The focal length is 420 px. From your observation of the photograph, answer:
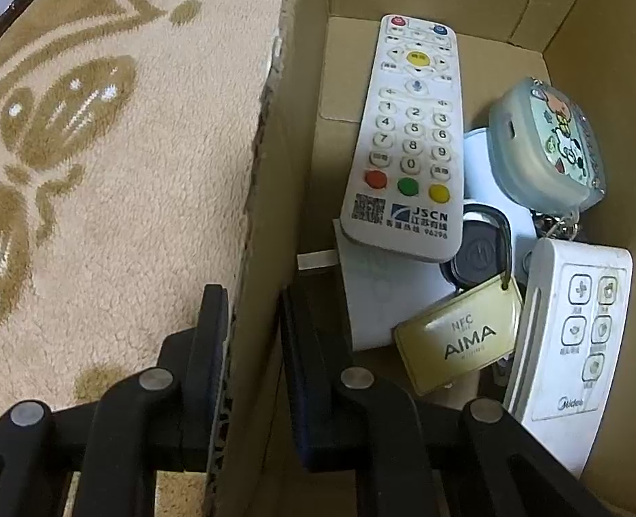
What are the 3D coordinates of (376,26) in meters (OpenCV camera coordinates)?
(0.036, -0.125, 0.206)

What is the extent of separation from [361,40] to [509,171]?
0.110m

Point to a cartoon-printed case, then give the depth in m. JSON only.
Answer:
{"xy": [549, 147], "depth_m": 0.139}

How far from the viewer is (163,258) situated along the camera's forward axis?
189 millimetres

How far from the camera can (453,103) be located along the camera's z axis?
0.535ft

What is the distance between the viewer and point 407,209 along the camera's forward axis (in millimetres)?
137

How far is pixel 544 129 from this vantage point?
141 millimetres

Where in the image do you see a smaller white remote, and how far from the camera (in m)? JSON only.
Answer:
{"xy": [573, 338], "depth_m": 0.131}

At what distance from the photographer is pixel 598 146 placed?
16.6 centimetres

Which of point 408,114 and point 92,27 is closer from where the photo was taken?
point 408,114

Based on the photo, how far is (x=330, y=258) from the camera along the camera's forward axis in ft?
0.533

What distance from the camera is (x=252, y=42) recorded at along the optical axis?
21.9cm

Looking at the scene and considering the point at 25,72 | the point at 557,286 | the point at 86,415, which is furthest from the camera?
the point at 25,72

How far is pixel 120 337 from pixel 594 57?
0.267 meters

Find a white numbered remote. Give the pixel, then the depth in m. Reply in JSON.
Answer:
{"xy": [410, 133], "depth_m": 0.152}

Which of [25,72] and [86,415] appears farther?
[25,72]

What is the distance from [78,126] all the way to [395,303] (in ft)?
0.671

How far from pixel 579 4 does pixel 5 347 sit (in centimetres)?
35.6

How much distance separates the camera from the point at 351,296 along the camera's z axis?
0.498ft

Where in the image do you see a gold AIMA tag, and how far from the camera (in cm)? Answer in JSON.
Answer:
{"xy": [461, 342], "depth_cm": 14.6}

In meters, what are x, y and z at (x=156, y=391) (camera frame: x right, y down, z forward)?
(-0.029, 0.026, 0.073)
